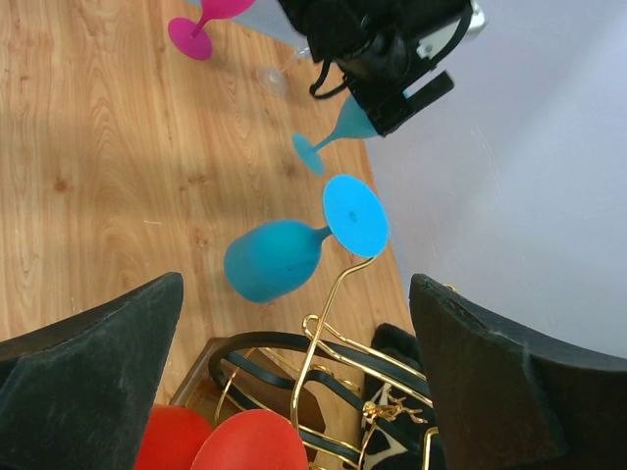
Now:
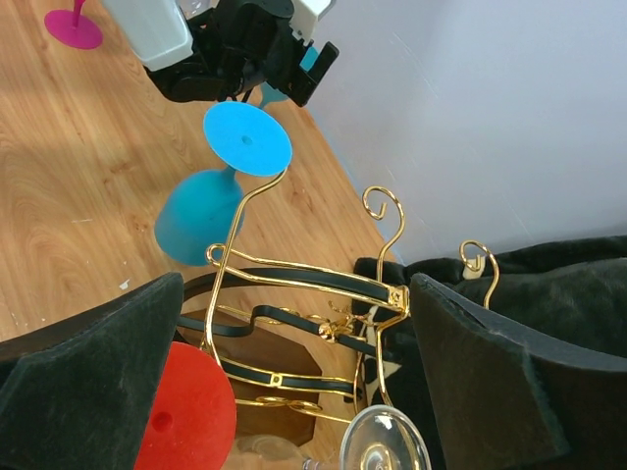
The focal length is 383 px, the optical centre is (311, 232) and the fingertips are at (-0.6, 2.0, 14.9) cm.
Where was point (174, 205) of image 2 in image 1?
[255, 243]
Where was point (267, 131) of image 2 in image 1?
[371, 213]
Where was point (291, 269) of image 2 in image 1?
[364, 353]
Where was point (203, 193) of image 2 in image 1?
[289, 244]
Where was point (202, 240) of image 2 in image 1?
[275, 286]
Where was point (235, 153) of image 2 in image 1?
[342, 226]
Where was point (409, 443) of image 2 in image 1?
out of view
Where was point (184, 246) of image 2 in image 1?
[253, 284]
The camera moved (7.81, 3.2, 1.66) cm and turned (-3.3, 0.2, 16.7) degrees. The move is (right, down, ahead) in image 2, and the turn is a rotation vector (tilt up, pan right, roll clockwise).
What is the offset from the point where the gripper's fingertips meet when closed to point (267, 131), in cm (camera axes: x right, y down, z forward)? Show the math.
Same point in image 1: (371, 213)
Lens distortion: small
Without the rotation = (371, 213) rotated by (3.3, -0.2, -16.7) degrees = (359, 175)
Disparity in x = 359 − 267 = 92 px
Pixels from centre = 359 − 311 = 48 px
Depth = (focal length × move right − pixels from centre × move ahead) ÷ disparity = (383 × 7.81 − 48 × 1.66) ÷ 92 = (2991.23 − 79.68) ÷ 92 = 2911.55 ÷ 92 = 31.6 cm
Right of the camera = (x − centre x) × depth ÷ focal length = (267 − 311) × 31.6 ÷ 383 = -3.6 cm
Down from the camera = (y − centre y) × depth ÷ focal length = (131 − 232) × 31.6 ÷ 383 = -8.3 cm
From the fingertips = (right, down, depth) − fingertips = (-3.6, -8.3, 31.6) − (-0.6, 2.0, 14.9) = (-3.0, -10.3, 16.7) cm
Would closing now pinch that exact spot? no
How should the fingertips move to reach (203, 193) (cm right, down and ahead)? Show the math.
Same point in image 1: (289, 244)
Lens distortion: small
Without the rotation = (289, 244) rotated by (3.3, -0.2, -16.7) degrees = (289, 228)
Disparity in x = 289 − 203 = 86 px
Pixels from centre = 289 − 311 = -22 px
Depth = (focal length × move right − pixels from centre × move ahead) ÷ disparity = (383 × 7.81 − (-22) × 1.66) ÷ 86 = (2991.23 − (-36.52)) ÷ 86 = 3027.75 ÷ 86 = 35.2 cm
Right of the camera = (x − centre x) × depth ÷ focal length = (203 − 311) × 35.2 ÷ 383 = -9.9 cm
Down from the camera = (y − centre y) × depth ÷ focal length = (193 − 232) × 35.2 ÷ 383 = -3.6 cm
From the fingertips = (right, down, depth) − fingertips = (-9.9, -3.6, 35.2) − (-0.6, 2.0, 14.9) = (-9.3, -5.6, 20.3) cm
Would closing now pinch that exact spot? no
